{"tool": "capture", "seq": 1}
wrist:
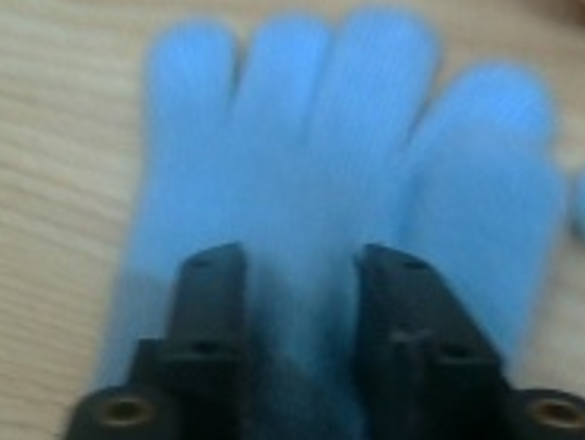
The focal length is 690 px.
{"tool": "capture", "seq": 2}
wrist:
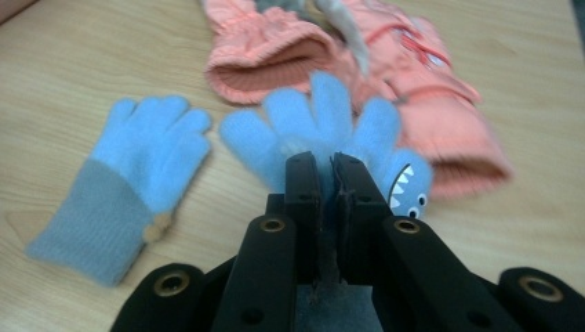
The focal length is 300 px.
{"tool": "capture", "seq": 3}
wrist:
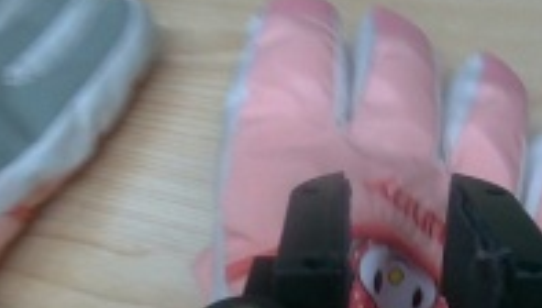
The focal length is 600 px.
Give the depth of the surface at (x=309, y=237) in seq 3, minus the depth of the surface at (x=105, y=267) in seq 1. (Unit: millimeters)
-45

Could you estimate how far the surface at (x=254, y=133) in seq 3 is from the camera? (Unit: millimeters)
160

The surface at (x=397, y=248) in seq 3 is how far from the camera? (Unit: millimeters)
134

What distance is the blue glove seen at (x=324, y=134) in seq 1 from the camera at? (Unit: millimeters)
112

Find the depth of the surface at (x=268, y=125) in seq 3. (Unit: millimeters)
160

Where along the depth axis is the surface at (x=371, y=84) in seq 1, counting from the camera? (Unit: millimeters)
116

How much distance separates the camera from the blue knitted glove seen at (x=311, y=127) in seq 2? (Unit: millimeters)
102

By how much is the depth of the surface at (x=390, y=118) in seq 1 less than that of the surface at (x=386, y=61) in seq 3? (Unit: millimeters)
58

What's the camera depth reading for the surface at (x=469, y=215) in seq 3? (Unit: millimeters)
90

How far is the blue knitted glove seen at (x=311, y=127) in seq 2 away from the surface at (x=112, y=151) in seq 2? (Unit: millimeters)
157

